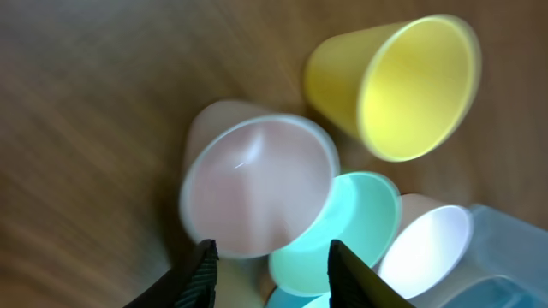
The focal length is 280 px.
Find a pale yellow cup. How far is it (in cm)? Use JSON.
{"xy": [392, 73], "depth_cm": 19.6}
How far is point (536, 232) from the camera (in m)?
0.31
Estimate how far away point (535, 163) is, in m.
0.38
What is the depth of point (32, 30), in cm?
14.5
